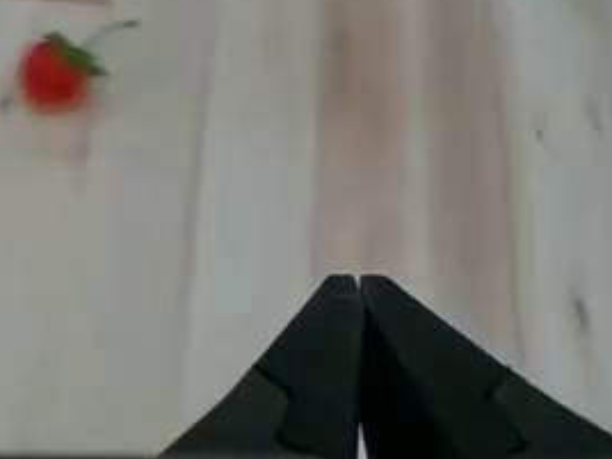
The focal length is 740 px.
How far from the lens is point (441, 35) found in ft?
1.056

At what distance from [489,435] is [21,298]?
0.227 m

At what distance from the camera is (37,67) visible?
0.274m

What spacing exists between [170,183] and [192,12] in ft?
0.262

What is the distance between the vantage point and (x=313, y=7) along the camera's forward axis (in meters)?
0.319

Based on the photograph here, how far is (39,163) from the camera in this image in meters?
0.277

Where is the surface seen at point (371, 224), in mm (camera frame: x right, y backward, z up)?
(25, -286, 2)

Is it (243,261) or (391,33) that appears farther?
(391,33)

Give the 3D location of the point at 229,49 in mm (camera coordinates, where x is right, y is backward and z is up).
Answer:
(-32, -305, 75)

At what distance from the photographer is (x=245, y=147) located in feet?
0.954

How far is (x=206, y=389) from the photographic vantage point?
0.257 metres

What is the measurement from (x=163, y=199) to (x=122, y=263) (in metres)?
0.029

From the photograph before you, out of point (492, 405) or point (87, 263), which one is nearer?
point (492, 405)

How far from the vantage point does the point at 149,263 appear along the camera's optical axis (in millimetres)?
269

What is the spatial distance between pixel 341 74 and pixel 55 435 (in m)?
0.175

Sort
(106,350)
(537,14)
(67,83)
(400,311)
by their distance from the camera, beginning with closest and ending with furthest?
(400,311) → (106,350) → (67,83) → (537,14)

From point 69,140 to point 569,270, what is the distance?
0.199 meters

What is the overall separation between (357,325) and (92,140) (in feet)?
0.720

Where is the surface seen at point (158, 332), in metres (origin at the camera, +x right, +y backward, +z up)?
(-0.051, -0.261, -0.036)

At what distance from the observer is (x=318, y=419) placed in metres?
0.065

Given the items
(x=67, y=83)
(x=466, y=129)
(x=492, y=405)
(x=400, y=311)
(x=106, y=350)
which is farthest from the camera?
(x=466, y=129)

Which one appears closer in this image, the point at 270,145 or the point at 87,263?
the point at 87,263

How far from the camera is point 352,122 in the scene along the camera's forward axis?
0.987ft
